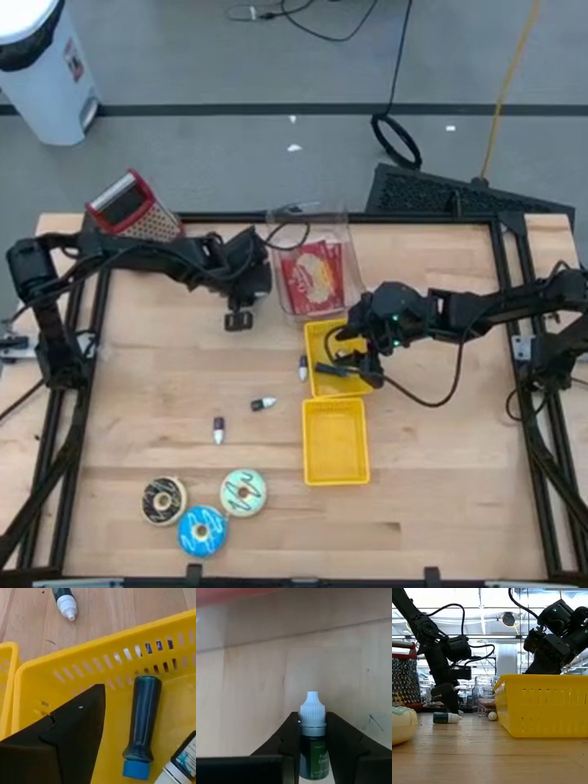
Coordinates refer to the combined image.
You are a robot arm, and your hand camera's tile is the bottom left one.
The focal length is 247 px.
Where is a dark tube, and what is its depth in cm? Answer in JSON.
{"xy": [140, 724], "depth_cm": 15.8}
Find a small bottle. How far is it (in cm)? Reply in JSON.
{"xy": [186, 758], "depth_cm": 14.2}
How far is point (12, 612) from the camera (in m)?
0.269
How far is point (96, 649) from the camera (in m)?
0.150
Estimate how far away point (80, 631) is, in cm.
23.2
